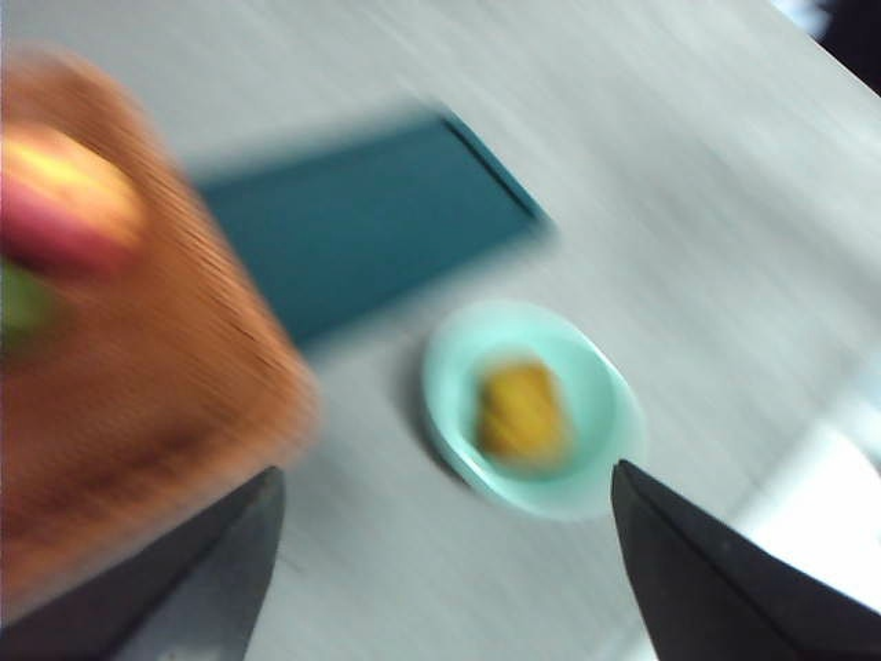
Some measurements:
**Question:** Relative to the hand, does the bowl at (592, 400) fall on the left or right?
**Answer:** right

**Question:** What's the forward offset of the bowl at (592, 400) from the fingertips along the tool axis, in cm? A rough figure will do. Say it as you would aloud.
**Answer:** twenty-five centimetres

